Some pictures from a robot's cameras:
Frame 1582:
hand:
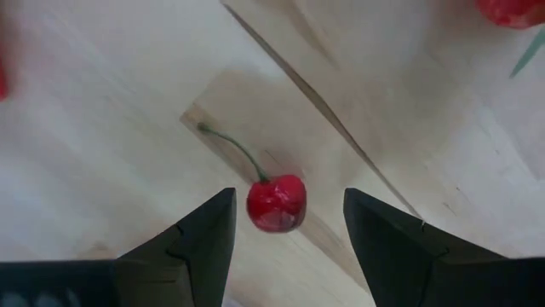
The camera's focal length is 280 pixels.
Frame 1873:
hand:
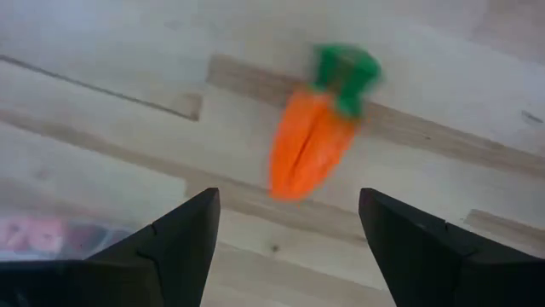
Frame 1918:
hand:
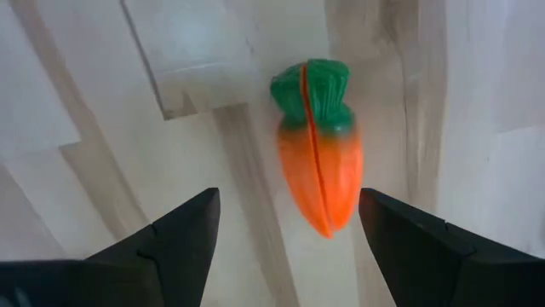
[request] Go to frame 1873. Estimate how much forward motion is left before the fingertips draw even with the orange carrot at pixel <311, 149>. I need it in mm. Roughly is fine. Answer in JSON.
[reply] {"estimate_mm": 49}
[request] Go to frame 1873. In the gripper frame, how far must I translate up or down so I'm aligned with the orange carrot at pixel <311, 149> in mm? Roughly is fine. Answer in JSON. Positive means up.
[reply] {"up_mm": 4}
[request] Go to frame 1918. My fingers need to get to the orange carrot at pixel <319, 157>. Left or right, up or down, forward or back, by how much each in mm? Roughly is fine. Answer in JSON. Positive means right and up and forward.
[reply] {"right_mm": 11, "up_mm": 11, "forward_mm": 19}
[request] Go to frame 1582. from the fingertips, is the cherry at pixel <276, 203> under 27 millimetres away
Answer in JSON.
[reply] {"estimate": true}
